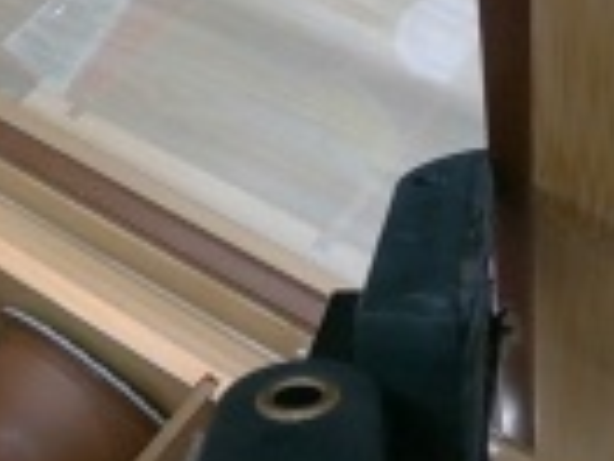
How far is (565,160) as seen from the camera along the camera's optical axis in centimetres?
8.9

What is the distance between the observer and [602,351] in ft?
0.362

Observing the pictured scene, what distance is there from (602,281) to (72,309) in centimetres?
13.4

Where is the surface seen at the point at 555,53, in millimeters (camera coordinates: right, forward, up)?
(20, 80, 14)

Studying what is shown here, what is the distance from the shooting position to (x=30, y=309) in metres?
0.224

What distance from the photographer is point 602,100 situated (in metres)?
0.081

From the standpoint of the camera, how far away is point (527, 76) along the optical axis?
0.275 ft

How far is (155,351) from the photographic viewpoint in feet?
0.658

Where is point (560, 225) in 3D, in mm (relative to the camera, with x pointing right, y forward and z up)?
(25, 96, 0)

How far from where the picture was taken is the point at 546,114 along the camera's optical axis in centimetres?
8.6

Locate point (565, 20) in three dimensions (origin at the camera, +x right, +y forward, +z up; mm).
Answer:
(20, 76, 16)

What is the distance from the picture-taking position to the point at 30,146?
225 millimetres

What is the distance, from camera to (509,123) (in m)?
0.090
